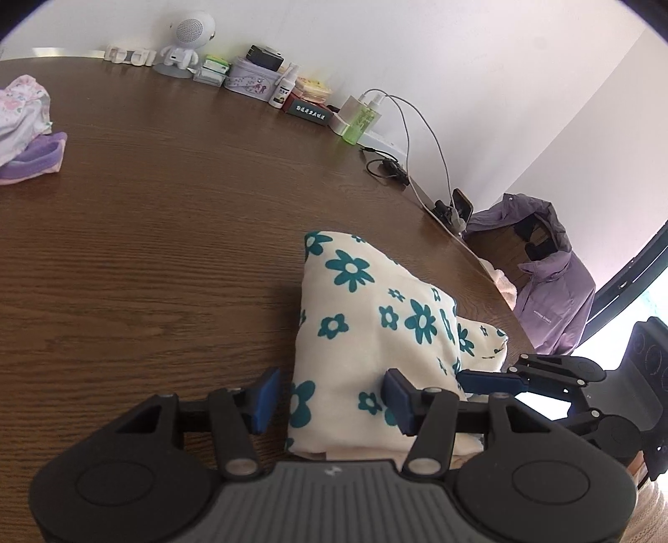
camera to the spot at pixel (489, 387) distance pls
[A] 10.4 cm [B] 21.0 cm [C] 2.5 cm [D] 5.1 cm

B

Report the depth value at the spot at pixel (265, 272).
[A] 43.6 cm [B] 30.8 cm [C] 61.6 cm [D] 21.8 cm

D

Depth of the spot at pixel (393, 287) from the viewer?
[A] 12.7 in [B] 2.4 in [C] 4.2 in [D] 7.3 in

D

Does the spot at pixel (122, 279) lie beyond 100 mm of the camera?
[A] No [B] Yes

B

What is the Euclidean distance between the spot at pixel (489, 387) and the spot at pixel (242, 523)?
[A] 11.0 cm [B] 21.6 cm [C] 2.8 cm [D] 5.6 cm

B

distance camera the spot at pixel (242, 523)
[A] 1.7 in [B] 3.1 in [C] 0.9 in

A

